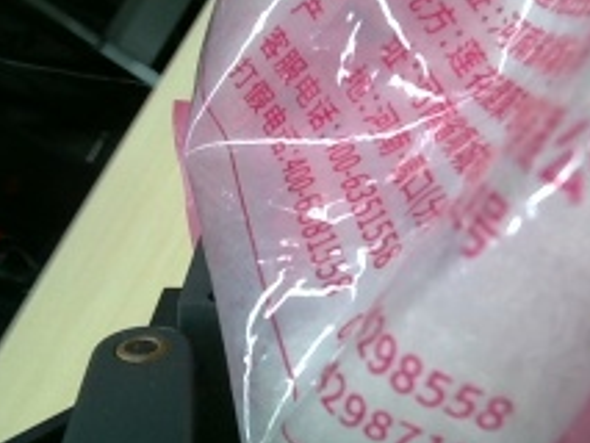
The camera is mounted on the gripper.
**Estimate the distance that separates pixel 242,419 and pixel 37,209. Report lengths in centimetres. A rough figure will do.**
Roughly 188 centimetres.

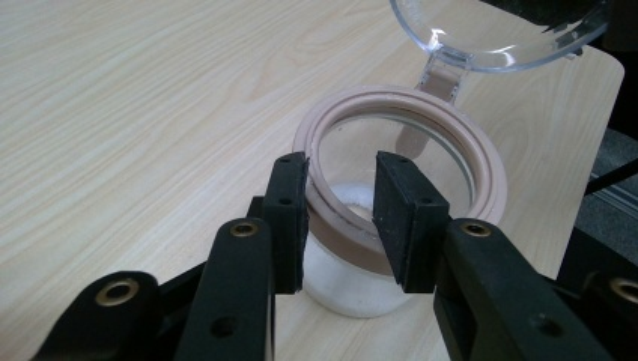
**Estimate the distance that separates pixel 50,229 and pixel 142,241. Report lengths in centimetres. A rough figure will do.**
Roughly 5 centimetres.

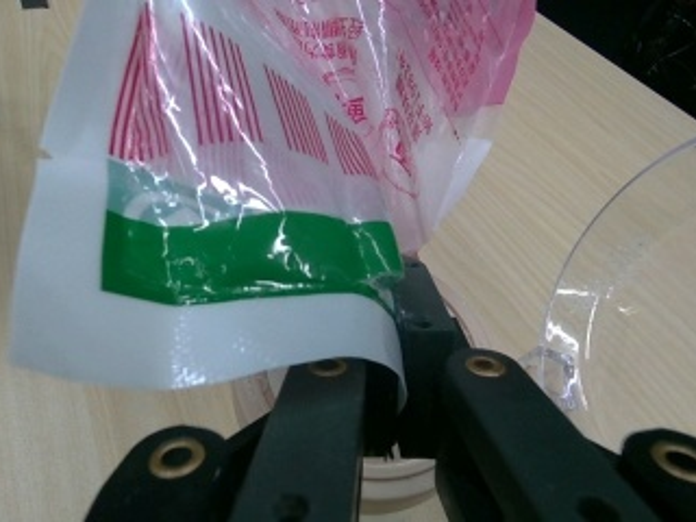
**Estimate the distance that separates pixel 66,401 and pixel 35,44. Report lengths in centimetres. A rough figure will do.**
Roughly 31 centimetres.

